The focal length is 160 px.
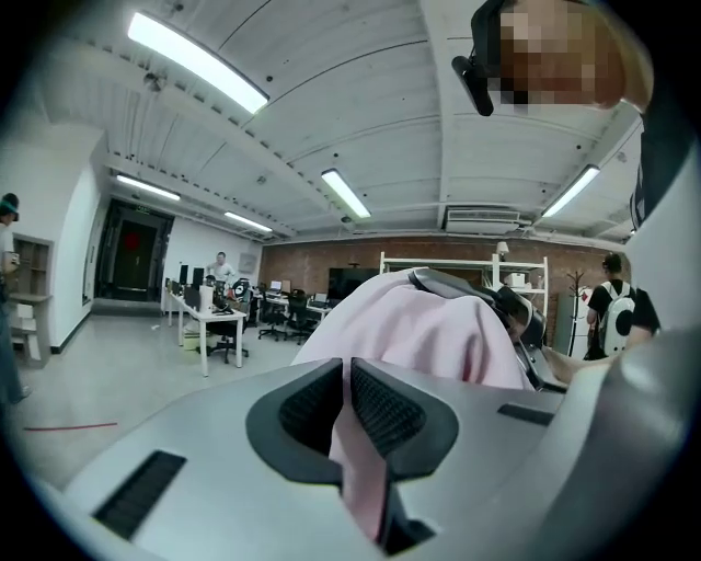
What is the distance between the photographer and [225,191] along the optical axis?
299.1 centimetres

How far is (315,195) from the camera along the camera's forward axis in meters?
3.120

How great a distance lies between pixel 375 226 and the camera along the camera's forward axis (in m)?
4.449

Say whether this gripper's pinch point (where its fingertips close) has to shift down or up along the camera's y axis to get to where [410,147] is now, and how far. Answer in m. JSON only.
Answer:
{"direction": "up", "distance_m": 1.775}

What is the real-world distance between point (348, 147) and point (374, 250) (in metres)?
2.831

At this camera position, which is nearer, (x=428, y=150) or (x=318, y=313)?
(x=428, y=150)

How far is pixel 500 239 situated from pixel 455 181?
6.956ft

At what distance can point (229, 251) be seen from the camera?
5.130 metres

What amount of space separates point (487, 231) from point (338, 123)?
3.710 metres

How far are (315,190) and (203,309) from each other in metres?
2.795

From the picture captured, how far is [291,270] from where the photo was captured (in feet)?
18.656

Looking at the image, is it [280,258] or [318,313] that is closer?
[318,313]

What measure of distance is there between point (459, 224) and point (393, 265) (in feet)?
5.818

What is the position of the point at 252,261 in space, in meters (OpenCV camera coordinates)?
(-3.849, -0.625, 5.945)

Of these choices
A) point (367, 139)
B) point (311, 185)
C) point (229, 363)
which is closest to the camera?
point (367, 139)

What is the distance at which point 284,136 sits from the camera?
5.697 feet

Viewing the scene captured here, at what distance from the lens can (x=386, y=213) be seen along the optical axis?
12.393 feet

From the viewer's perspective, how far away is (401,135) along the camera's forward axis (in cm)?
163.5

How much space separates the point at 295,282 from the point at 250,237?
2419 mm

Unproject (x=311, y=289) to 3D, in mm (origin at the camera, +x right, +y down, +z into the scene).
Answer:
(-1247, 399, 5189)

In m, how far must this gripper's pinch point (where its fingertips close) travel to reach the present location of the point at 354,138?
2.486

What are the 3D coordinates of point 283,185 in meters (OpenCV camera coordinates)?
(-1.344, -1.822, 2.929)

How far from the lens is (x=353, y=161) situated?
2219 millimetres

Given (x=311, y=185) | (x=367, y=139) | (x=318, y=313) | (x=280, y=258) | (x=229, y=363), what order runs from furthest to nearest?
(x=280, y=258), (x=318, y=313), (x=311, y=185), (x=229, y=363), (x=367, y=139)

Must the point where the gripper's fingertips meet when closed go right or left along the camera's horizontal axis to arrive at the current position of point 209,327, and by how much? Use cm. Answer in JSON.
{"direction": "left", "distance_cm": 237.6}

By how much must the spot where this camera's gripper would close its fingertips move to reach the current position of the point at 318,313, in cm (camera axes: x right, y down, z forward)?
(-88.3, 93.0, 423.6)

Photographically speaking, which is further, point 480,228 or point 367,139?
point 480,228
